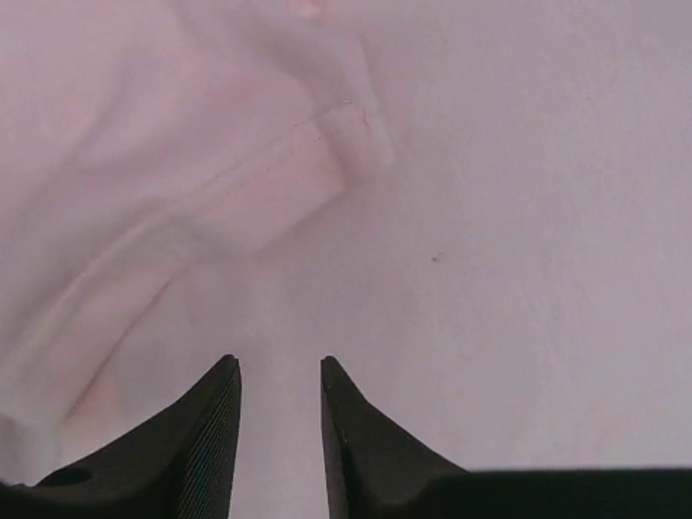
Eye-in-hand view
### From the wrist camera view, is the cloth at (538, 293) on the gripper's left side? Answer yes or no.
no

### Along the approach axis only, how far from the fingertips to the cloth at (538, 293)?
around 5.2 centimetres

